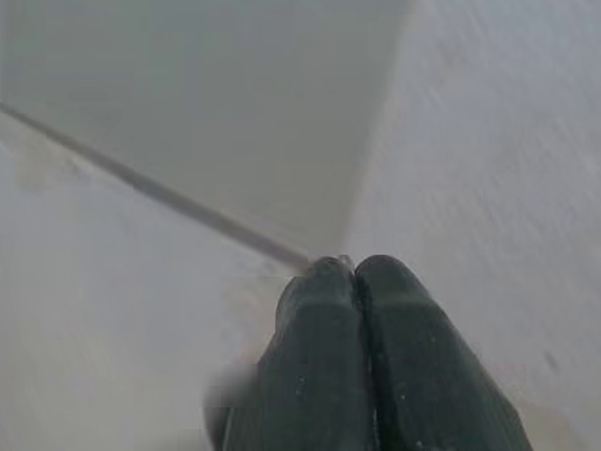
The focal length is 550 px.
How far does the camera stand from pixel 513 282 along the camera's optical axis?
0.695 feet

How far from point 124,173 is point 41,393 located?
223mm

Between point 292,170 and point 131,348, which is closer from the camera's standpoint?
point 292,170

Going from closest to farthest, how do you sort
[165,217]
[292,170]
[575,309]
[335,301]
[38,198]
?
[335,301]
[575,309]
[292,170]
[165,217]
[38,198]

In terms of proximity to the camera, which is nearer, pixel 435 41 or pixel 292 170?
pixel 435 41

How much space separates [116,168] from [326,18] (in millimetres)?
161

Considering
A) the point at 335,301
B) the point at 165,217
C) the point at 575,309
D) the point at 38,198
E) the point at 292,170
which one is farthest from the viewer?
the point at 38,198

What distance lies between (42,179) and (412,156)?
0.262m

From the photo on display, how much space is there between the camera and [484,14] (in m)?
0.198

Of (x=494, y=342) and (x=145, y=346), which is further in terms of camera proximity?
(x=145, y=346)

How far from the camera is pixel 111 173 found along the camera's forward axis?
331 mm

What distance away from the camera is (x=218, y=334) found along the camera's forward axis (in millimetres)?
309

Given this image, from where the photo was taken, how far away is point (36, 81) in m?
0.353

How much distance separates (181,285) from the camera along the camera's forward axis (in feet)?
1.040

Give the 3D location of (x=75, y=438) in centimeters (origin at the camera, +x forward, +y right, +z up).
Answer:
(42.2, -17.2, -16.3)

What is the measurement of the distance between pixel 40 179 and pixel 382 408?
1.200ft

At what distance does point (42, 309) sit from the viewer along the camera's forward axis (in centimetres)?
40.9

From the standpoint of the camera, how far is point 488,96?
0.203 meters

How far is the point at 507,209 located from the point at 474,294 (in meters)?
0.037

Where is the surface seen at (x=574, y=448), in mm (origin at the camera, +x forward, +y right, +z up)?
(212, 107, -87)

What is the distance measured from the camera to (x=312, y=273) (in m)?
0.092

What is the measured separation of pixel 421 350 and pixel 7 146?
39.5cm

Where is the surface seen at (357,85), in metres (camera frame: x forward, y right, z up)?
(0.229, 0.023, 0.057)
